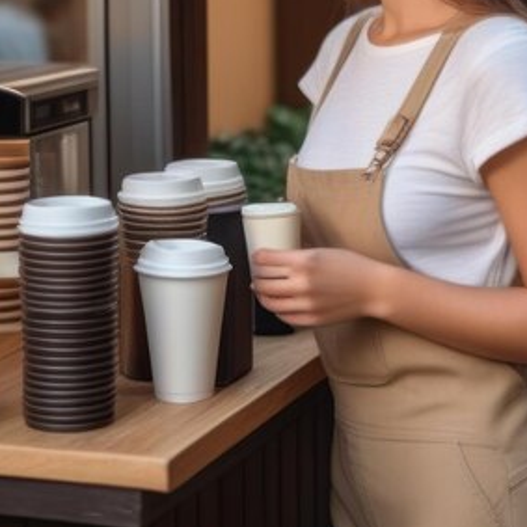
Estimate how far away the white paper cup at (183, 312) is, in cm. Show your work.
Endpoints: (183, 238), (183, 405)
Physical span ≈ 21.6 cm
Span in pixels = 405 − 238 = 167 px
Focal length ≈ 1820 px
Distance from the camera = focal length × physical span / span in pixels = 1820 × 21.6 / 167 = 235.4 cm
